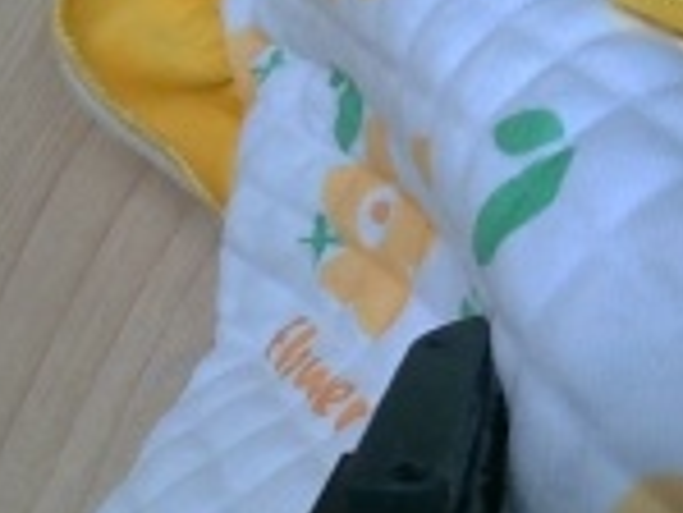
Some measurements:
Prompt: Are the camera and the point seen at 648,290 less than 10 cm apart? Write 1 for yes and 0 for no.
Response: 1

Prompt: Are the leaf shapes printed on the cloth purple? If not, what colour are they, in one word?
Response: Green

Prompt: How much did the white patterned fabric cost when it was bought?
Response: Can't tell from the photo.

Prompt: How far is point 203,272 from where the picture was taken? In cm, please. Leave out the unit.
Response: 19.2

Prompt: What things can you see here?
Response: A white quilted cloth with a printed pattern, some yellow fabric, a black gripper part and a wood-look surface.

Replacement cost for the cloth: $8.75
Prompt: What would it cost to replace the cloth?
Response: Replacing the cloth would cost $8.75.

